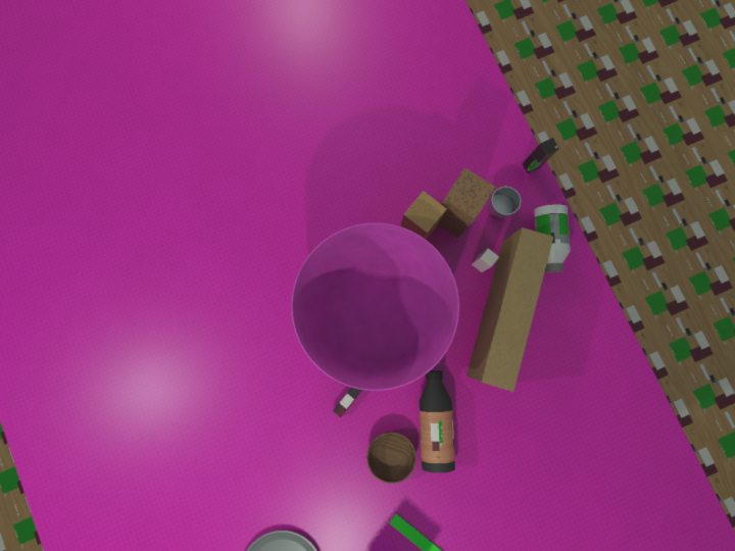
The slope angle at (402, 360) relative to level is 69°.
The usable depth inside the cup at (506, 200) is 40 millimetres.
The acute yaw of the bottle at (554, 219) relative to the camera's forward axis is 0°.
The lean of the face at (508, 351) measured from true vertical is 90°.
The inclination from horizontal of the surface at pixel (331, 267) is 73°.
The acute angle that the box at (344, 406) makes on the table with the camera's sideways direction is 51°.
